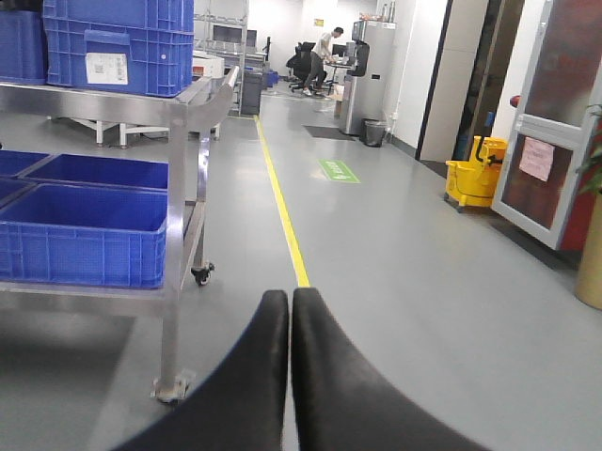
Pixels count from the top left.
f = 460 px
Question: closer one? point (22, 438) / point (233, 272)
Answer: point (22, 438)

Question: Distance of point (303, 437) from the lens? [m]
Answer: 0.086 m

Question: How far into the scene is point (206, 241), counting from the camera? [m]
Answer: 2.421 m

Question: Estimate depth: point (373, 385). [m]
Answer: 0.075 m

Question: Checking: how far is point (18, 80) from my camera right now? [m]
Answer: 1.100 m

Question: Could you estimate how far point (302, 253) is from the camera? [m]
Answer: 2.447 m

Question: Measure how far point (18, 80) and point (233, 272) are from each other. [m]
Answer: 1.268 m

